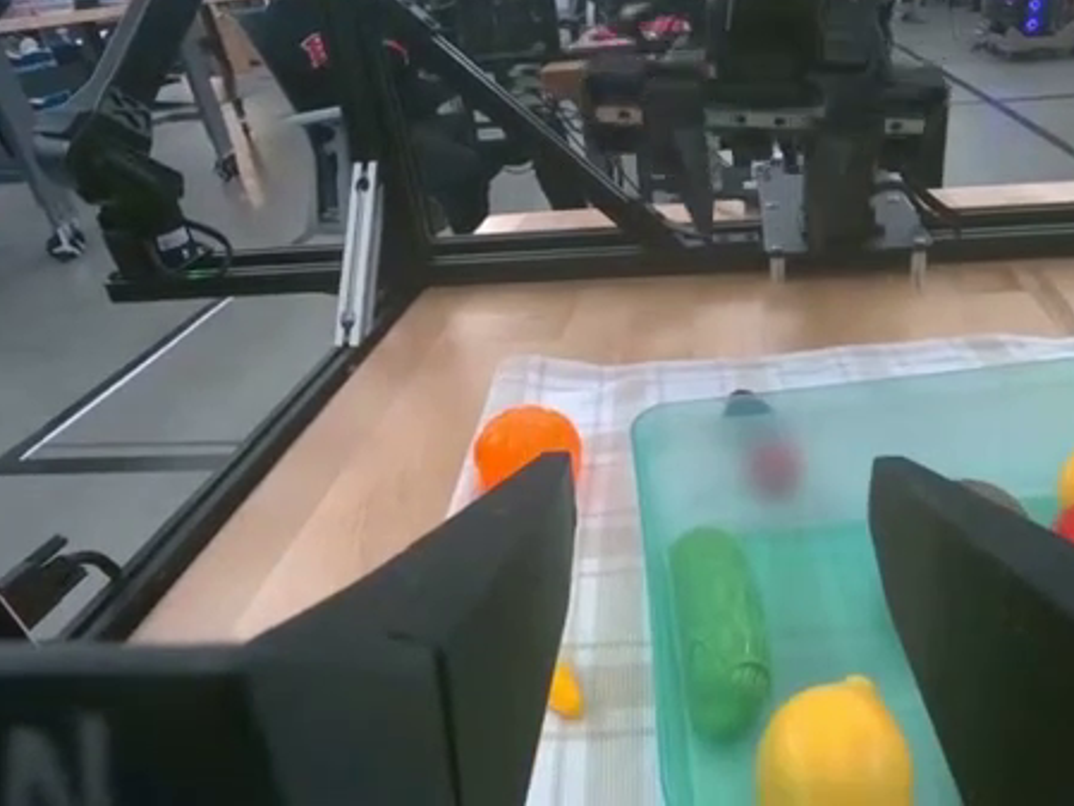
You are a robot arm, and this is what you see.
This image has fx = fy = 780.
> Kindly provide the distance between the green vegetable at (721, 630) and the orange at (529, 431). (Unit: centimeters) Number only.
14.7
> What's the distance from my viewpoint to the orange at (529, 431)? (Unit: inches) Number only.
14.7
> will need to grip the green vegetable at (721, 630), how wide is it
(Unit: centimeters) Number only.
3.0
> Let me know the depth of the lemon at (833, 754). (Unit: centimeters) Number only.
20.8
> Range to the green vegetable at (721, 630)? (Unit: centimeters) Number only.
26.7
